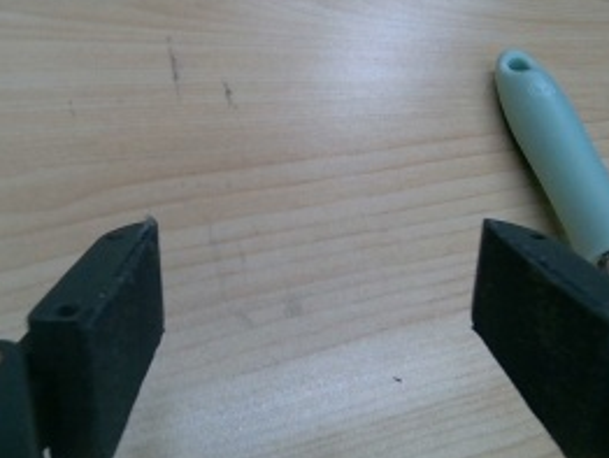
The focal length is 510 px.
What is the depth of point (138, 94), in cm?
20.6
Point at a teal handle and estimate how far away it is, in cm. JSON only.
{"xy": [605, 229], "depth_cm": 17.2}
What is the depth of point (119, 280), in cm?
7.8
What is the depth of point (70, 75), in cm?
20.5
